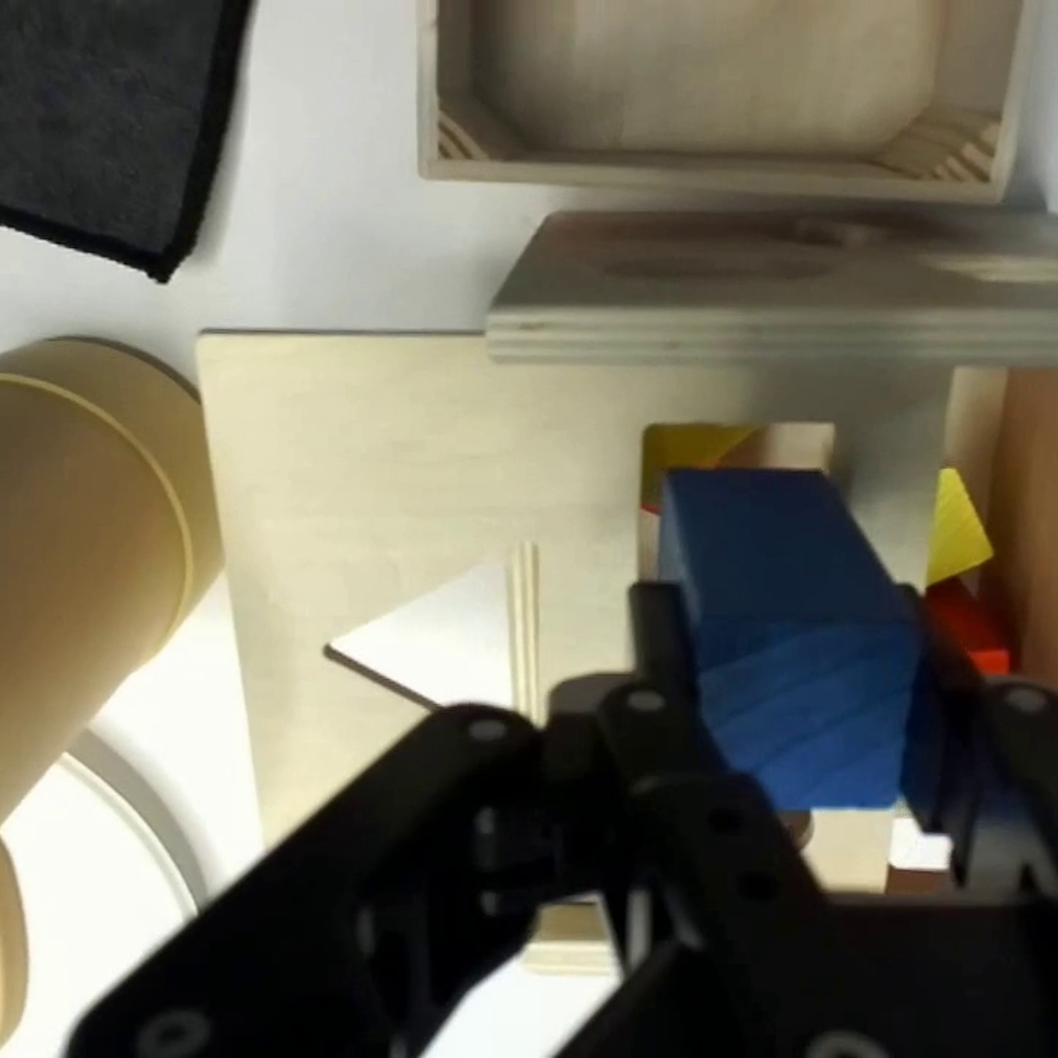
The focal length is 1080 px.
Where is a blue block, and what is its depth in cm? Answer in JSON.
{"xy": [801, 614], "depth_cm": 14.3}
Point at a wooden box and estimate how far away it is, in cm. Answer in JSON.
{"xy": [820, 97], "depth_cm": 28.9}
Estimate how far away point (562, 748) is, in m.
0.125
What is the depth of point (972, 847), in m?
0.124
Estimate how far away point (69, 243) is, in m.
0.307
